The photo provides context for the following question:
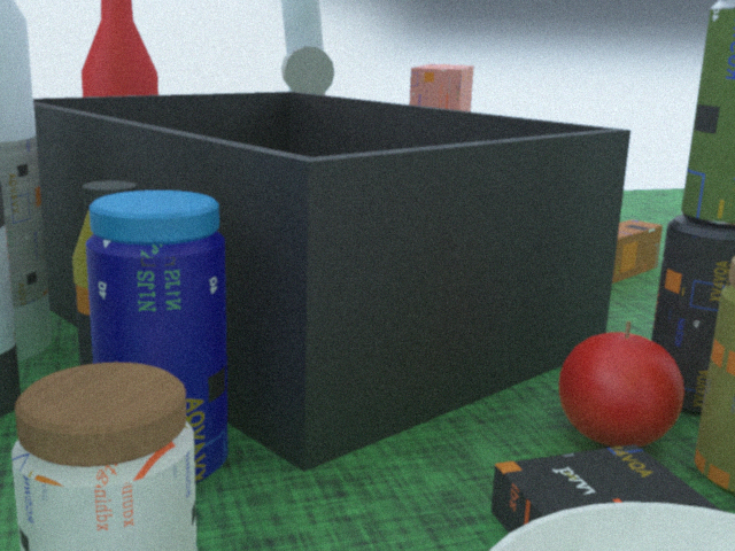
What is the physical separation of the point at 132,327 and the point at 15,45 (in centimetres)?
25.8

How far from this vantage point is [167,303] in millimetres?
391

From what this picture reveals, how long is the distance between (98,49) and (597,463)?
631mm

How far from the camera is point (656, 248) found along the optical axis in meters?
0.874

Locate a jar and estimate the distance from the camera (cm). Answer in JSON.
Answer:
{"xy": [105, 462], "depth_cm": 27.1}

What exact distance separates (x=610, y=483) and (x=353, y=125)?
49.3 centimetres

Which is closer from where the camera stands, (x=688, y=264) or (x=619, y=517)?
(x=619, y=517)

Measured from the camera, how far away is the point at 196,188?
48.2 cm

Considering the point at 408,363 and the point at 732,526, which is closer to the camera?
the point at 732,526

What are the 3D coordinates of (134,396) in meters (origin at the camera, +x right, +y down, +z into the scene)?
(-0.083, 0.043, 0.292)

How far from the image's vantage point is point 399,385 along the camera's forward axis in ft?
1.598

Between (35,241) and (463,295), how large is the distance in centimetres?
30.5

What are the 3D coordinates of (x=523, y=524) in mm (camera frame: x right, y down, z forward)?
(72, 116, 385)

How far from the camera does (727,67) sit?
19.16 inches

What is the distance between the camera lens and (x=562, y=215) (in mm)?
564

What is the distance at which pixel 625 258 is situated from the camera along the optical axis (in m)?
0.828

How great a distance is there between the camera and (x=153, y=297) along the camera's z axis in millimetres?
388
